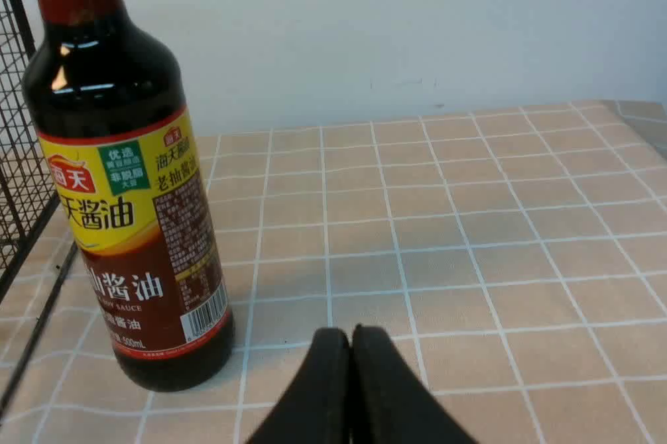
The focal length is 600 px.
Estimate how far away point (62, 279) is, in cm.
43.4
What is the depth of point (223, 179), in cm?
54.4
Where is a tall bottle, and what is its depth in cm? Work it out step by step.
Pixel: (124, 198)
Edge pixels: (59, 195), (195, 148)
Apparent span = √((195 − 59)² + (195 − 148)²) = 144 px
Physical span ≈ 5.8 cm
Distance = focal length × physical span ÷ apparent span = 600 × 5.8 ÷ 144 = 24.2 cm
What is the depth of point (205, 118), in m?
0.643
